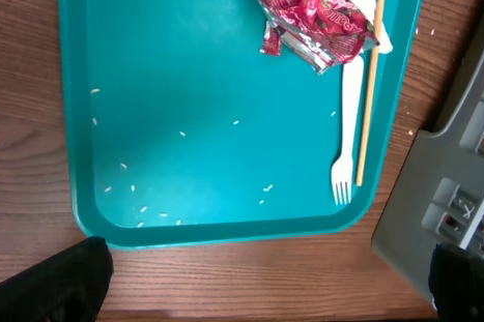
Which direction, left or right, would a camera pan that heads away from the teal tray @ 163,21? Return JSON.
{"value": "right"}
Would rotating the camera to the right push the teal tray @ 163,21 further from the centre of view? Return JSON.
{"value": "yes"}
